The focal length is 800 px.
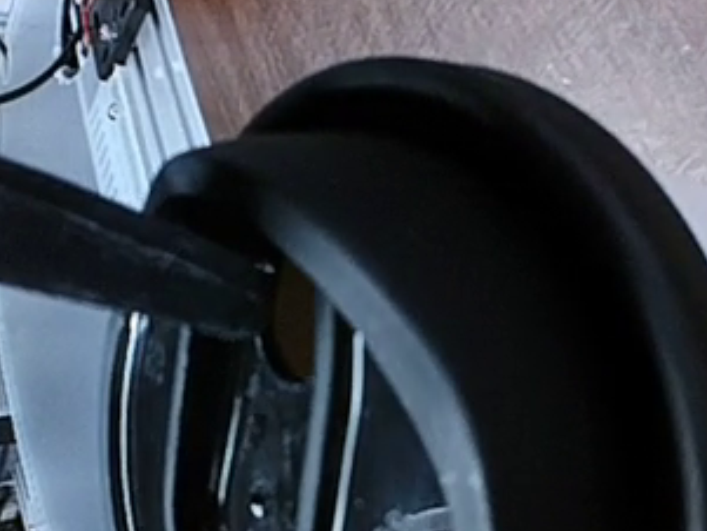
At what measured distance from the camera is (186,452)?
0.273 ft

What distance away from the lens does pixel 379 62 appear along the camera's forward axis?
79 millimetres

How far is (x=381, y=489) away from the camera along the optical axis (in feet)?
0.202

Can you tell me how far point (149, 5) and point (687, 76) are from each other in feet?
1.082

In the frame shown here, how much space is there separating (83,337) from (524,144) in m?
0.494

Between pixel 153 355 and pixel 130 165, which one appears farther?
pixel 130 165

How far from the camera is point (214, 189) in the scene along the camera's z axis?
2.65 inches

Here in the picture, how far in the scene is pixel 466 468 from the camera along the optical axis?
0.160 feet

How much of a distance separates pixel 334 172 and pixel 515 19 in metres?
0.162

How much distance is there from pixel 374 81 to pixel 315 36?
218 mm

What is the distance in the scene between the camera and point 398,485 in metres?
0.060

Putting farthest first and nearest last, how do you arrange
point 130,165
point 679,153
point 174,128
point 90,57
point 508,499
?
point 90,57 > point 130,165 > point 174,128 > point 679,153 > point 508,499

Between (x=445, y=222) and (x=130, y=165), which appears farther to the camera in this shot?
(x=130, y=165)

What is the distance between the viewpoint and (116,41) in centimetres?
43.6

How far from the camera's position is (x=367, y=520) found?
6.3 cm

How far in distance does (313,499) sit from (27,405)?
68.1 centimetres

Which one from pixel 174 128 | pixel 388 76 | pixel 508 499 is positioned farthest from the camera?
pixel 174 128

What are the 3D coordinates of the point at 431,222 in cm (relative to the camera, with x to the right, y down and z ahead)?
(0.6, -0.3, 5.9)

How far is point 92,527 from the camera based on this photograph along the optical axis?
529mm

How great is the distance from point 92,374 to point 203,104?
221mm

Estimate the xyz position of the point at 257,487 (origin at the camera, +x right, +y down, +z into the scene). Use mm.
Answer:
(-10, 22, 76)

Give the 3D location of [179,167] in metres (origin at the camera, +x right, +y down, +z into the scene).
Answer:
(-0.016, -0.009, 0.072)

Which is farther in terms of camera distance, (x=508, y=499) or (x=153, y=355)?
(x=153, y=355)
